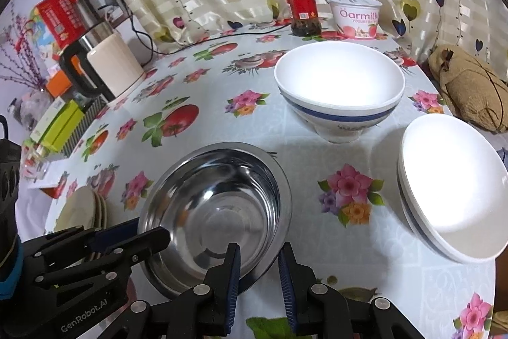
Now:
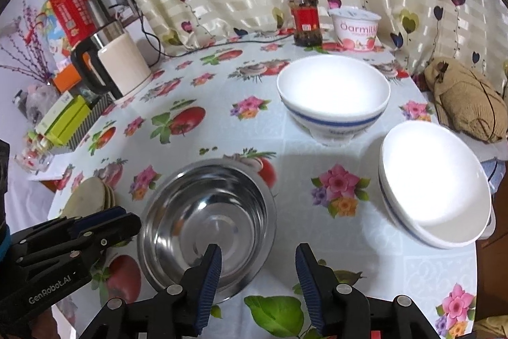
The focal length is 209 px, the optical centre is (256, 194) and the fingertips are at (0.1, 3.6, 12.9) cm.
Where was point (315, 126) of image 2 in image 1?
[320, 121]
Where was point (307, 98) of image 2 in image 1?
[309, 89]
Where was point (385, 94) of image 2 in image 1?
[399, 83]
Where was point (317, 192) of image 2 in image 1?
[326, 197]
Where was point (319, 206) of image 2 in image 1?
[328, 214]
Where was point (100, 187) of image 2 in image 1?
[91, 197]
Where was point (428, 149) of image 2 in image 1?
[449, 146]
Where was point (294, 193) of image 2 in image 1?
[299, 200]
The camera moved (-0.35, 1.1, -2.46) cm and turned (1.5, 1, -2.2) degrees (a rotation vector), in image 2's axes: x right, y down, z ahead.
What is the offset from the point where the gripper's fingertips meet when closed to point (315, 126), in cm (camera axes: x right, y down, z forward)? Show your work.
Same point in image 1: (320, 121)
Lens distortion: small
Without the rotation = (320, 121) rotated by (-1.5, -1, 2.2) degrees = (318, 130)
Disparity in y = 130 - 126 = 4 px, too small to triangulate
Depth ≈ 16.8 cm
Right of the camera ≈ 5.0 cm
Down from the camera ≈ -5.9 cm
From the fingertips = (right, down, depth) - fingertips = (5.0, -5.9, 16.8) - (0.1, 3.6, 12.9) = (4.9, -9.5, 3.9) cm
Between the fingers? no
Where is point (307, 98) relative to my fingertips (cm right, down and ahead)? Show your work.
Same point in image 1: (309, 89)
Lens distortion: too large to triangulate
Depth ≈ 20.0 cm
Right of the camera ≈ 5.4 cm
Down from the camera ≈ -10.2 cm
From the fingertips = (right, down, depth) - fingertips = (5.4, -10.2, 20.0) - (0.1, 3.6, 12.9) = (5.3, -13.8, 7.1) cm
Between the fingers? no
